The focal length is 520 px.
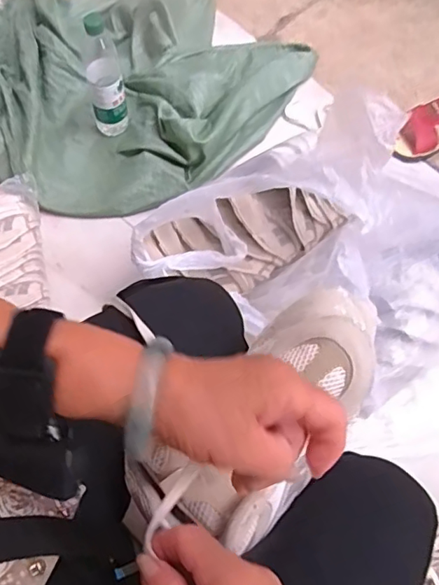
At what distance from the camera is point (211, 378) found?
0.261 metres

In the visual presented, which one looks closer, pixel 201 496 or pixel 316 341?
pixel 201 496

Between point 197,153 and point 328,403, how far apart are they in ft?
2.500

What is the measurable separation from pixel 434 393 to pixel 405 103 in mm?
611

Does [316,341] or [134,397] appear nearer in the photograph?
[134,397]

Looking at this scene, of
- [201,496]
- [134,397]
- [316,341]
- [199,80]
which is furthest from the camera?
[199,80]

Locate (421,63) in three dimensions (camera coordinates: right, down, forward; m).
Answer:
(0.395, -0.455, 1.208)

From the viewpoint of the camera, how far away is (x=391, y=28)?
123.6 centimetres

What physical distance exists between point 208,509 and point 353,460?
0.503 ft

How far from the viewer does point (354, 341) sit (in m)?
0.406

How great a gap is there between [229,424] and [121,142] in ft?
2.861

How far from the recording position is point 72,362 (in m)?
0.249

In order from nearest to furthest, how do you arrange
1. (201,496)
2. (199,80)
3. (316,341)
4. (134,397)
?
(134,397)
(201,496)
(316,341)
(199,80)

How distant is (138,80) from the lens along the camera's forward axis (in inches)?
41.06

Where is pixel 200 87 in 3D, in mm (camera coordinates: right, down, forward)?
(-45, -369, 1021)

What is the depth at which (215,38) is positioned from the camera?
3.865 feet

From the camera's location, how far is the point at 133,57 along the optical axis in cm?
110.1

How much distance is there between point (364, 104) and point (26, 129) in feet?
2.141

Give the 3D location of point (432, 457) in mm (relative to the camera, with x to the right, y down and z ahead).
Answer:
(312, 255, 819)

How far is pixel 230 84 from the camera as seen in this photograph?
1.057 meters

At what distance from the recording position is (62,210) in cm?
95.2

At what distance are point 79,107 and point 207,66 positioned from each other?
0.260 metres
